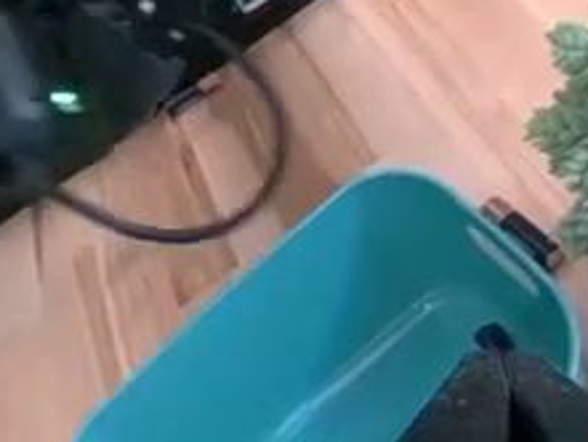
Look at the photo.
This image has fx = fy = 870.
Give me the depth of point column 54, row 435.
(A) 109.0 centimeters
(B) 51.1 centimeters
B
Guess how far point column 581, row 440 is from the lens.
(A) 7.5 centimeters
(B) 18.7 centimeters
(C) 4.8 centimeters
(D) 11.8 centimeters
A
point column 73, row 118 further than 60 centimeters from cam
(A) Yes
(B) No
B
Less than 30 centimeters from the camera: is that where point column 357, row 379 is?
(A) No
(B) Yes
A
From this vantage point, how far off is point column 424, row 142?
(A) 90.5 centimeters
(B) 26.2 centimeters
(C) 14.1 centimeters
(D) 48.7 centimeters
D
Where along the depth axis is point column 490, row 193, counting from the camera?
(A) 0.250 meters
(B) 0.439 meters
B
